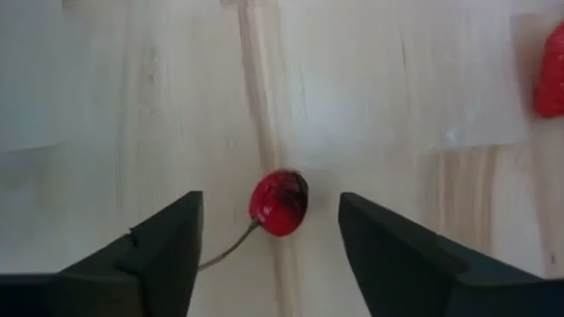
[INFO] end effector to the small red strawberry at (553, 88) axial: 24 mm
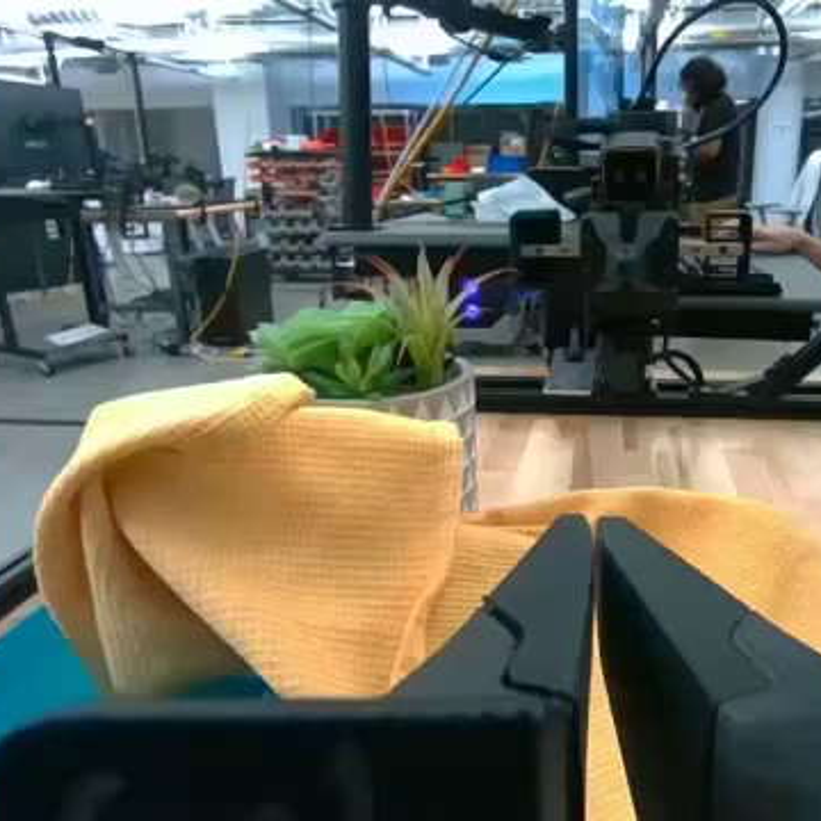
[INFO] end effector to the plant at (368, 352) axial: 345 mm
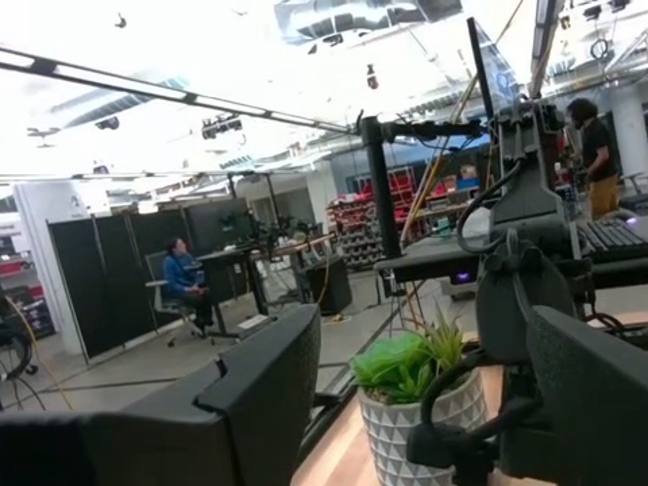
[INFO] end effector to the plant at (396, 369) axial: 298 mm
